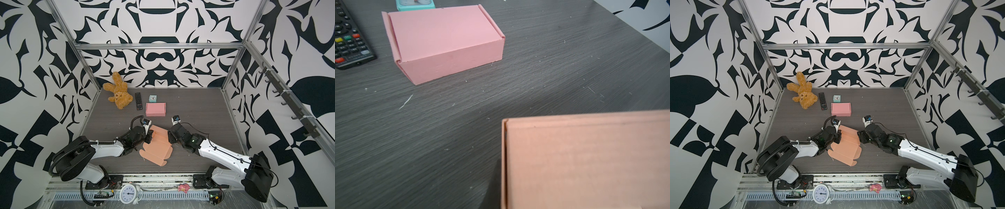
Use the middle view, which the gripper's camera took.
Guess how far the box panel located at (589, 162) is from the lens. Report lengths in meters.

Relative to the camera, the box panel located at (589, 162) sits at a depth of 0.054 m.

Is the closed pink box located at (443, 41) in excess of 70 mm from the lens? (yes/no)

yes

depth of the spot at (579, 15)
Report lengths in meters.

The spot at (579, 15) appears at a camera distance of 0.382 m.

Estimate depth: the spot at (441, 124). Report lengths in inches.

Seen from the camera, the spot at (441, 124) lies at a depth of 6.1 in.

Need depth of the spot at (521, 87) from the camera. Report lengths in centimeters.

Along the camera's viewing axis, the spot at (521, 87) is 20.4 cm out.

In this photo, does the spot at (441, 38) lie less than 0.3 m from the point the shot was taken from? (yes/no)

yes

